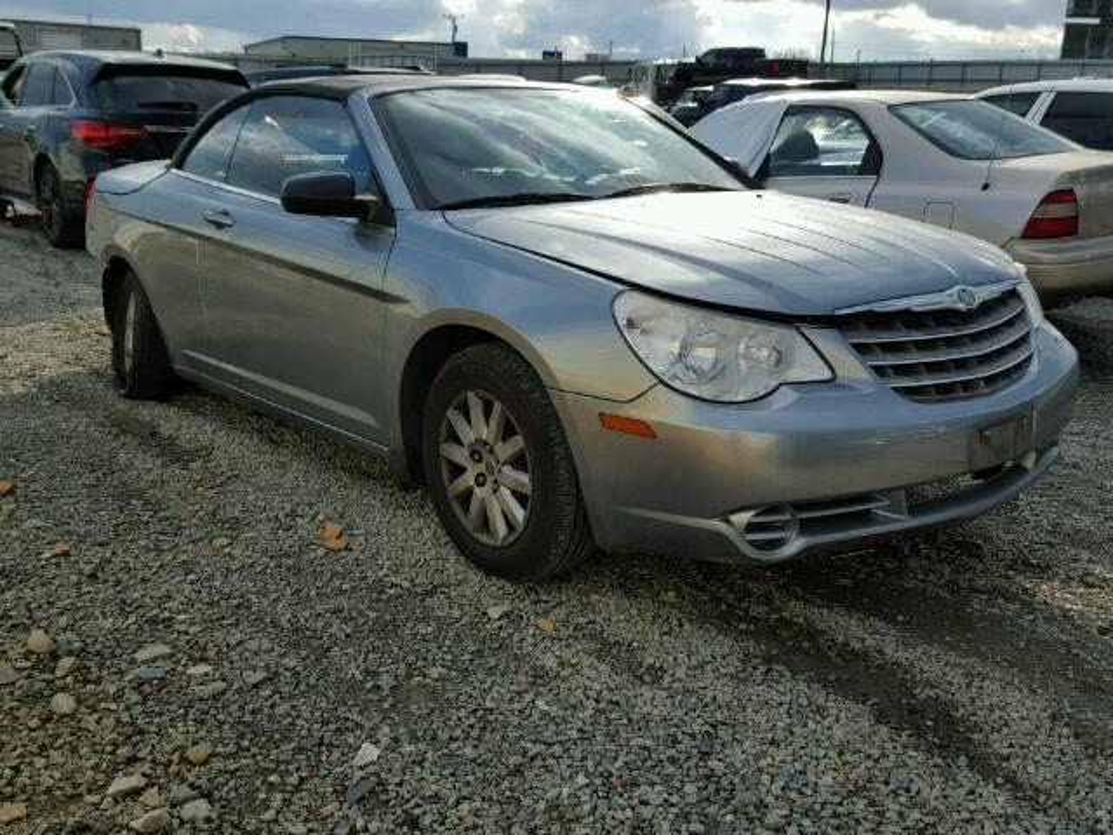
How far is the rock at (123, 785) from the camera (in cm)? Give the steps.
Opposite edges: (106, 790), (146, 781)
True size ≈ 9.2 cm
Apparent size = √((146 - 106)² + (790 - 781)²) = 41 px
Focal length ≈ 1090 px
Distance from the camera = focal length × true size / apparent size = 1090 × 9.2 / 41 = 244.6 cm
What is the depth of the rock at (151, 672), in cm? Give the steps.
Opposite edges: (129, 675), (171, 669)
True size ≈ 11.2 cm
Apparent size = √((171 - 129)² + (675 - 669)²) = 42 px
Distance from the camera = focal length × true size / apparent size = 1090 × 11.2 / 42 = 290.7 cm
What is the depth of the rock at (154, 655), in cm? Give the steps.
Opposite edges: (135, 659), (172, 647)
True size ≈ 10.7 cm
Apparent size = √((172 - 135)² + (659 - 647)²) = 39 px
Distance from the camera = focal length × true size / apparent size = 1090 × 10.7 / 39 = 299.1 cm
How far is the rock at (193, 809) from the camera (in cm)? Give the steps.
Opposite edges: (178, 811), (213, 811)
True size ≈ 7.5 cm
Apparent size = 213 - 178 = 35 px
Distance from the camera = focal length × true size / apparent size = 1090 × 7.5 / 35 = 233.6 cm
